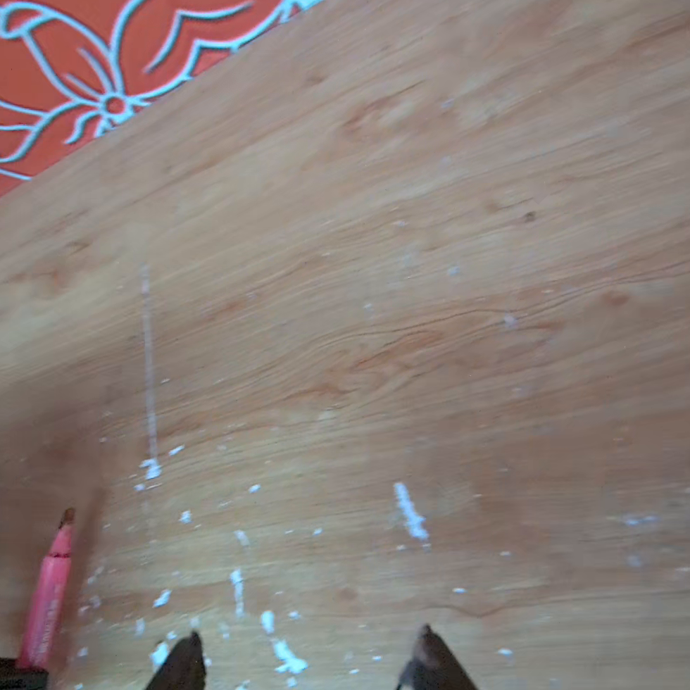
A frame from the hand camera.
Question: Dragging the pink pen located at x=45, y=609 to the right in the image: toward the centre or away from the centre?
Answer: toward the centre

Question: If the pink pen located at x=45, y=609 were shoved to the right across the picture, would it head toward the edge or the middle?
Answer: the middle

